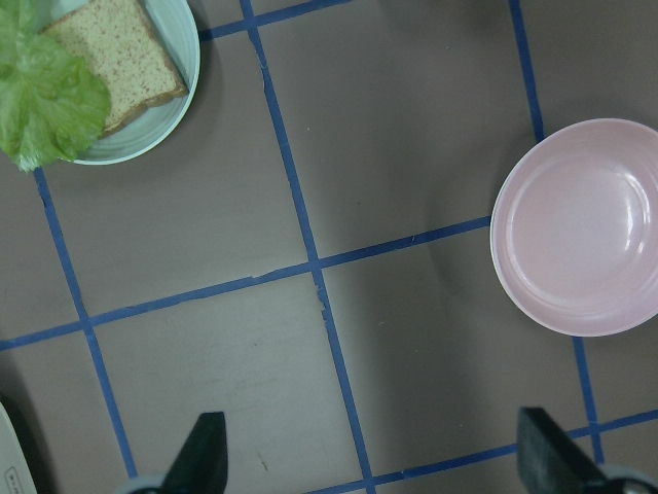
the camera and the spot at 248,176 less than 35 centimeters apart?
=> Nope.
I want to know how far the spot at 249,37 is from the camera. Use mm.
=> 457 millimeters.
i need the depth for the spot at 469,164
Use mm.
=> 476 millimeters.
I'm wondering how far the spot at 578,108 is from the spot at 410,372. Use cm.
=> 31.6 centimeters.
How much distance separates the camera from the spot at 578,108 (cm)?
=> 47.3 centimeters.
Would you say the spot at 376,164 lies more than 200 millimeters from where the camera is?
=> Yep.
